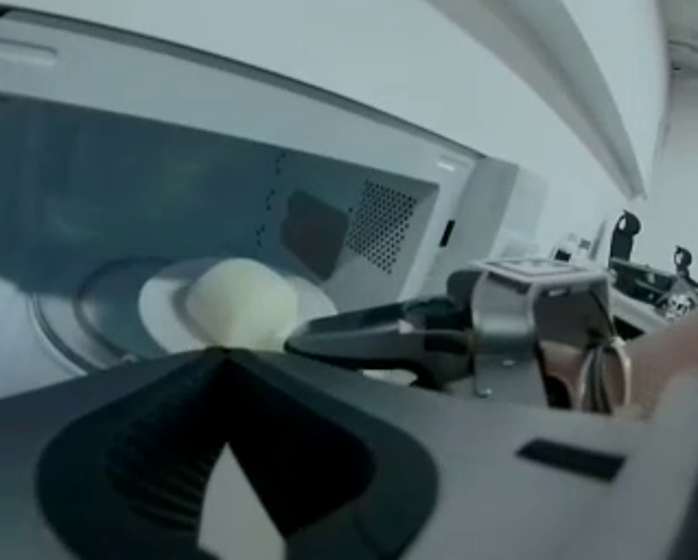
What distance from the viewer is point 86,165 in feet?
0.87

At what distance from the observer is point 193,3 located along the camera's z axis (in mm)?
303

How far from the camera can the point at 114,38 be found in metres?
0.08

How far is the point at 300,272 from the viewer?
36.0 cm

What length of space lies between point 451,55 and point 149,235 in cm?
74.0

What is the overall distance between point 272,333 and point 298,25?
0.47 meters

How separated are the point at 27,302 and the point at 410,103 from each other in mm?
717

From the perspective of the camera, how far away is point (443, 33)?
2.040 feet

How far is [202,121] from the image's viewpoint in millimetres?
117

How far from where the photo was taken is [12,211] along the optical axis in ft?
0.65

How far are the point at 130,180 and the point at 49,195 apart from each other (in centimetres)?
9.6

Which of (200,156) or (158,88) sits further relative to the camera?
(200,156)

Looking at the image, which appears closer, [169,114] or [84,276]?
[169,114]

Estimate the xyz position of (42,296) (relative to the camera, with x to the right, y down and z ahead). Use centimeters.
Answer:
(-24.3, 3.0, 20.0)

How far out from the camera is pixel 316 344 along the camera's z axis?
20.5cm

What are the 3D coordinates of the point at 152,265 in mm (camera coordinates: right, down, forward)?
(-212, -7, 322)

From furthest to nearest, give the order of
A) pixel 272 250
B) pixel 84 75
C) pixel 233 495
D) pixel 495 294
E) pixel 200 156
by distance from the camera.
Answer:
pixel 272 250 > pixel 200 156 > pixel 233 495 > pixel 495 294 > pixel 84 75

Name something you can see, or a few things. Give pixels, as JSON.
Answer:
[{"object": "bun", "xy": [237, 298]}]
